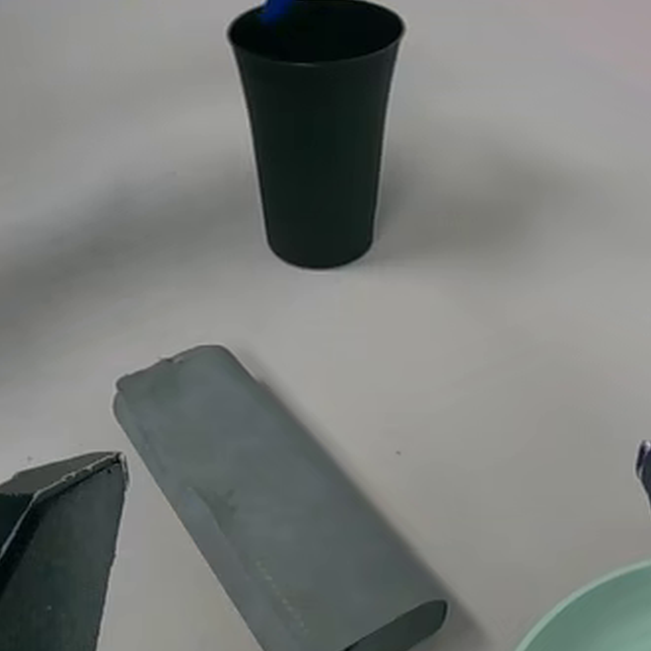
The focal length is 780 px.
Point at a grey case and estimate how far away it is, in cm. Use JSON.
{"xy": [332, 594], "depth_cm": 24.5}
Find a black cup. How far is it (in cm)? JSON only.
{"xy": [324, 190], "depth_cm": 37.2}
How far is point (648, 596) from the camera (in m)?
0.24
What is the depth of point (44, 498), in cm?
7.9
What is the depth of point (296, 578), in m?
0.25
